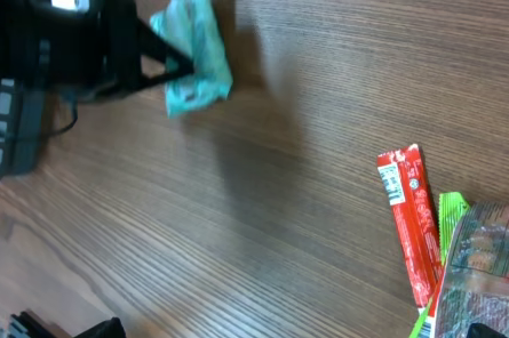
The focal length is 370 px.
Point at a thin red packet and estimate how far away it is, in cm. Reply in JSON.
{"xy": [400, 165], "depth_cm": 29.4}
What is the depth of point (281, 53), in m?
0.343
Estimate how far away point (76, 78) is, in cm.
26.8
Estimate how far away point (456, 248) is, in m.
0.248
